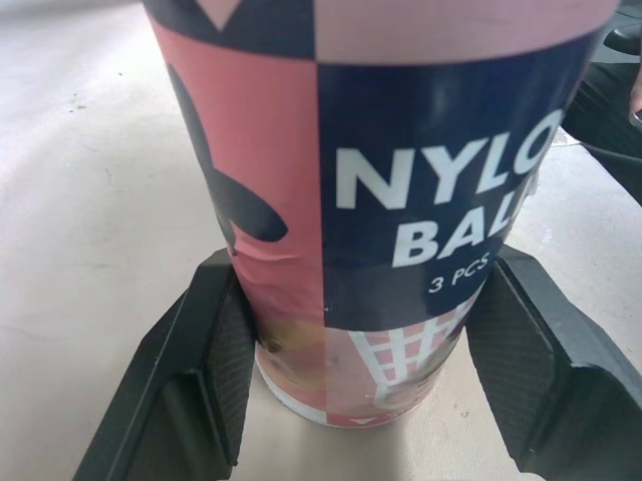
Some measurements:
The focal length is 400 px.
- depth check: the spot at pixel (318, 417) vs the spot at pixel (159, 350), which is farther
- the spot at pixel (318, 417)
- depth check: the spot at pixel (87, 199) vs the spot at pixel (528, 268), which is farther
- the spot at pixel (87, 199)
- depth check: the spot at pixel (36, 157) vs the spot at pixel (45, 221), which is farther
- the spot at pixel (36, 157)
